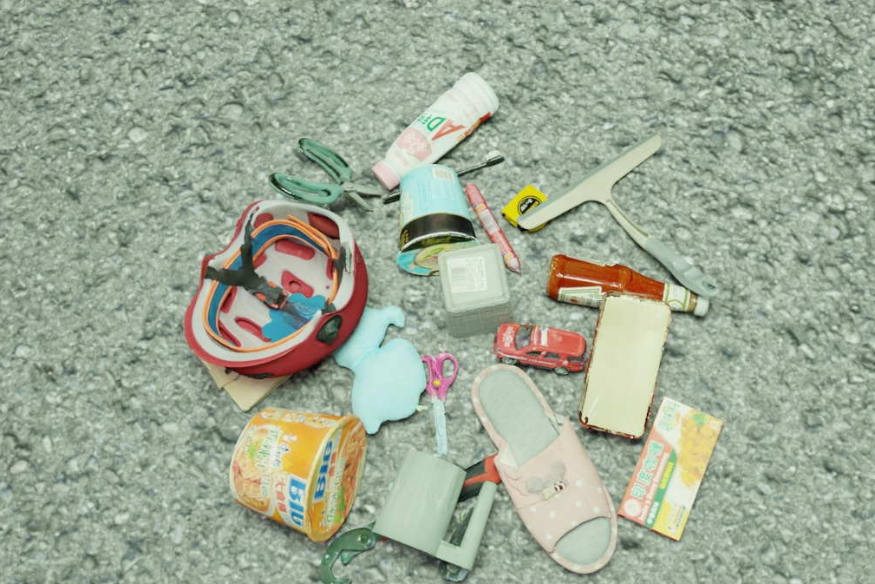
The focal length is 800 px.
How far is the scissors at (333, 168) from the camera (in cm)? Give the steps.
Edge pixels: (298, 142), (381, 193)
Physical size across the view ≈ 13.0 cm
Size in the image = √((381 - 298)² + (193 - 142)²) = 97 px
Depth = focal length · physical size / size in the image = 800 · 13.0 / 97 = 107.2 cm
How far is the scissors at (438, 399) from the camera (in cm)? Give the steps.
Edge pixels: (432, 356), (444, 457)
Physical size across the view ≈ 13.1 cm
Size in the image = √((444 - 432)² + (457 - 356)²) = 102 px
Depth = focal length · physical size / size in the image = 800 · 13.1 / 102 = 102.7 cm
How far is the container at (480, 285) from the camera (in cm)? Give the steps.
Edge pixels: (468, 247), (483, 334)
Physical size across the view ≈ 11.2 cm
Size in the image = √((483 - 468)² + (334 - 247)²) = 88 px
Depth = focal length · physical size / size in the image = 800 · 11.2 / 88 = 101.8 cm
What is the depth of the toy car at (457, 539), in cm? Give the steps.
Edge pixels: (466, 511), (461, 582)
Physical size across the view ≈ 8.5 cm
Size in the image = √((466 - 461)² + (582 - 511)²) = 71 px
Depth = focal length · physical size / size in the image = 800 · 8.5 / 71 = 95.8 cm
